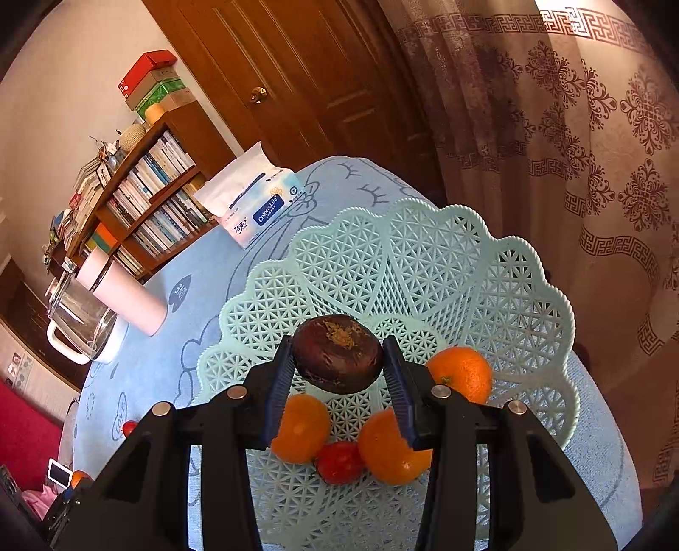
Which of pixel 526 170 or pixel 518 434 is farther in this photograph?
pixel 526 170

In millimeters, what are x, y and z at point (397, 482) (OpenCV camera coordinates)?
(29, 98, 94)

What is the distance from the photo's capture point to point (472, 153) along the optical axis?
24.03 inches

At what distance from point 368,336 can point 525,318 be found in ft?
0.262

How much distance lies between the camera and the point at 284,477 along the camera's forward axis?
12.0 cm

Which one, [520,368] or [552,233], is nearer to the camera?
[520,368]

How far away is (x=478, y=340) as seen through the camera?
0.133 metres

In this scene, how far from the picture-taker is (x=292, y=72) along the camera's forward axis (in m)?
0.786

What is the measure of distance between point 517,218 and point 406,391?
0.909 m

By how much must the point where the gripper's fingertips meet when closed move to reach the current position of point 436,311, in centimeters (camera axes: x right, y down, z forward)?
(6.4, -1.4, 3.4)

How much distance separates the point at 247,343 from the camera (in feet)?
0.608

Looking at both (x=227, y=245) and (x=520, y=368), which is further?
(x=227, y=245)

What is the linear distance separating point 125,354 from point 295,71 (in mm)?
1075

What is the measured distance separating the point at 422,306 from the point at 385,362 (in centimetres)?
7.2

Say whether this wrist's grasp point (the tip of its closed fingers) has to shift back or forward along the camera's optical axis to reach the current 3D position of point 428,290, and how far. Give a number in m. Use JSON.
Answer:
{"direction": "forward", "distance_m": 0.039}

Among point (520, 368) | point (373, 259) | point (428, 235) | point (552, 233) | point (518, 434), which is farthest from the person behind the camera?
point (552, 233)

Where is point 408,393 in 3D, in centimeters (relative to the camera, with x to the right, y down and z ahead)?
(2.3, 3.8, 7.8)

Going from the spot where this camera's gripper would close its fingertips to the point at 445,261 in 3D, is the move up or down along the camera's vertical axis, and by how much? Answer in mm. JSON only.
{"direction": "up", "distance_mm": 47}

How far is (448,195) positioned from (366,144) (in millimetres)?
404

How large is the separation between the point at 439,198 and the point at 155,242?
1.558m

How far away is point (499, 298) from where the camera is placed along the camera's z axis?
0.123m

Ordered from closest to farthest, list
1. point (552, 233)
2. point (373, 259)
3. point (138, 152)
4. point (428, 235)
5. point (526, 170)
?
point (428, 235), point (373, 259), point (526, 170), point (552, 233), point (138, 152)

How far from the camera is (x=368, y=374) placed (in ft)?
0.352

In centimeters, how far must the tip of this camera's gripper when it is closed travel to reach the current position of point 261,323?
8.8

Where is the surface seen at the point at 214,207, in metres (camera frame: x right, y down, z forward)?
(-0.180, -0.103, 0.346)

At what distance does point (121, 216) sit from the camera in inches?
42.65

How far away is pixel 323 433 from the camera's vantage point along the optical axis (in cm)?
12.7
